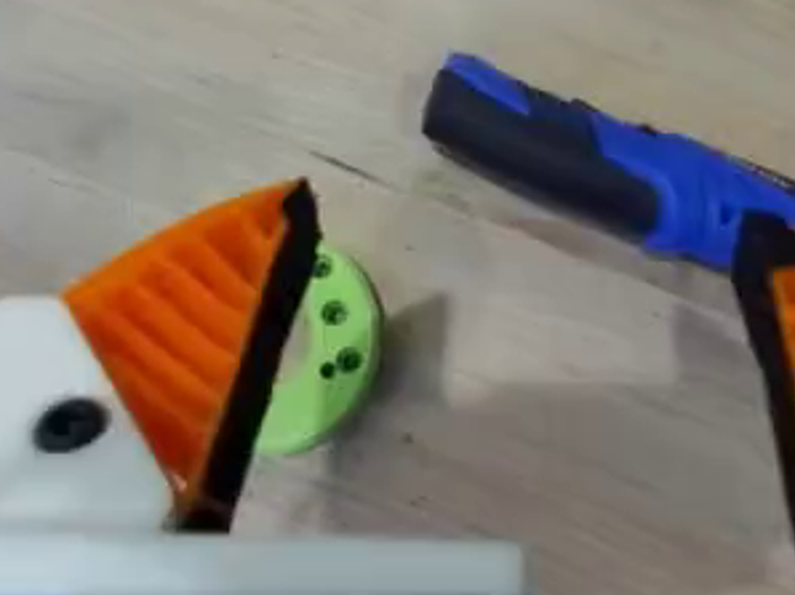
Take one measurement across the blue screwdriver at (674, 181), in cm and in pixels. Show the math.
Actual size ~ 4.7 cm
Opposite edges: (647, 250), (692, 139)
Size in the image = sqrt((692 - 647)**2 + (250 - 139)**2) = 120 px
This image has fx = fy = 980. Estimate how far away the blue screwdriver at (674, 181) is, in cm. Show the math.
Distance = focal length * actual size / size in the image = 980 * 4.7 / 120 = 38.4 cm
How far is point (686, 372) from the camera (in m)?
0.40
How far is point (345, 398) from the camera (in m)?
0.36
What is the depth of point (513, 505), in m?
0.38
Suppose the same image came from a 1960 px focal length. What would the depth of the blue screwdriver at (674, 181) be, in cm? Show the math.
Distance = focal length * actual size / size in the image = 1960 * 4.7 / 120 = 76.8 cm
